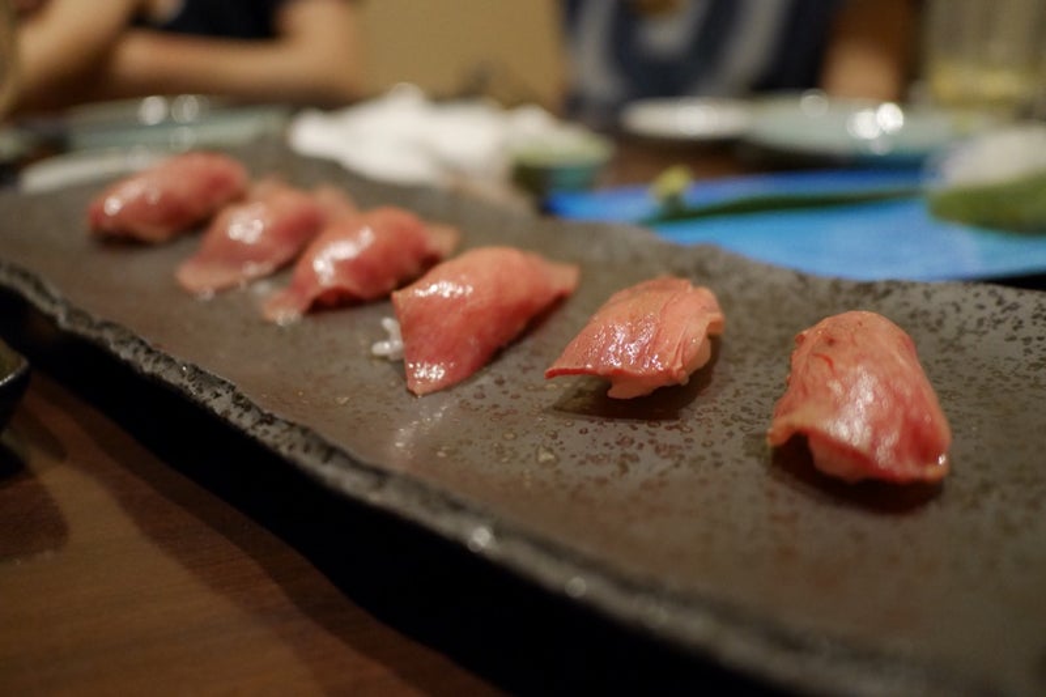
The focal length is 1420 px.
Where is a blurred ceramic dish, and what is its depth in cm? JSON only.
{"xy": [851, 128], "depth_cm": 109.0}
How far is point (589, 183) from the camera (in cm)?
99.1
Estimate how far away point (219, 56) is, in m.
1.354
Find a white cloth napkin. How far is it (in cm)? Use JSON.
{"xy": [421, 137], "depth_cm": 100.2}
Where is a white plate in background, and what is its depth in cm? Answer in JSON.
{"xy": [688, 118], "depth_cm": 115.2}
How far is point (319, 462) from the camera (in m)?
0.599
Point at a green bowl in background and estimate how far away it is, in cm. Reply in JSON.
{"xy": [560, 164], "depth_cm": 96.5}
